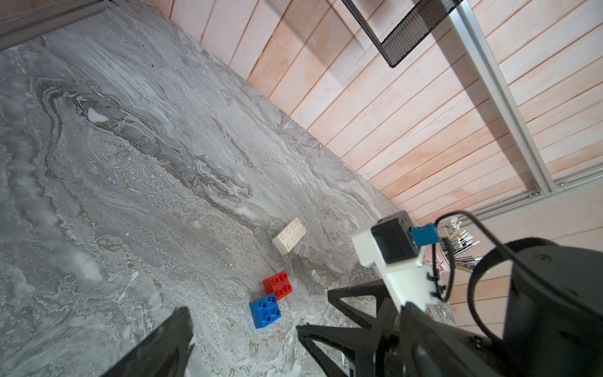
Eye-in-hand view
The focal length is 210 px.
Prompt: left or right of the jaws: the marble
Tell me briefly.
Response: Left, I think.

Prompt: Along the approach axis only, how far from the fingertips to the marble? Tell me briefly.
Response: Roughly 0.206 m ahead of the tips.

